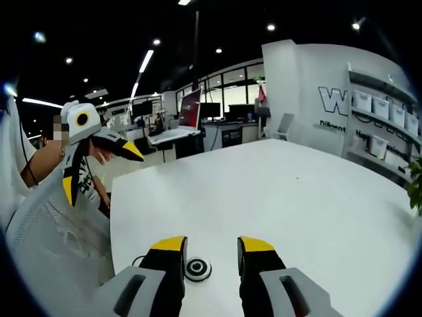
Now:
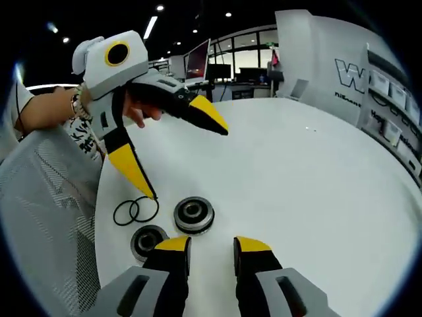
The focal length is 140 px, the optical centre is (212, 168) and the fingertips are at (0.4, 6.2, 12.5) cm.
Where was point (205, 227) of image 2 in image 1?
[206, 277]
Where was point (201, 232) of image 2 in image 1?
[203, 280]
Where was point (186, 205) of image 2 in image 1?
[191, 263]
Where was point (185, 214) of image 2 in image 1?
[191, 270]
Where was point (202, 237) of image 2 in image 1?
[203, 283]
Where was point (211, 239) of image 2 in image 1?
[210, 284]
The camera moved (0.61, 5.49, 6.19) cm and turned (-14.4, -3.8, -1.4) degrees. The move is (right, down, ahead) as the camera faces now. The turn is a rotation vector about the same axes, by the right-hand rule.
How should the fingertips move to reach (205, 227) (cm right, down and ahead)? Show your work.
In image 1: (206, 277)
Lens distortion: too large to triangulate
Depth ≈ 13.1 cm
Right of the camera ≈ -0.7 cm
Down from the camera ≈ 5.9 cm
Offset = (right, down, depth) − fingertips = (-0.7, 5.9, 13.1) − (0.4, 6.2, 12.5) = (-1.1, -0.3, 0.6) cm
Between the fingers? maybe
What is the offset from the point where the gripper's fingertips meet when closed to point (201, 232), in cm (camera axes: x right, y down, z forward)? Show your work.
In image 1: (203, 280)
Lens distortion: too large to triangulate
Depth ≈ 13.2 cm
Right of the camera ≈ -1.2 cm
Down from the camera ≈ 6.5 cm
Offset = (right, down, depth) − fingertips = (-1.2, 6.5, 13.2) − (0.4, 6.2, 12.5) = (-1.6, 0.3, 0.7) cm
Between the fingers? maybe
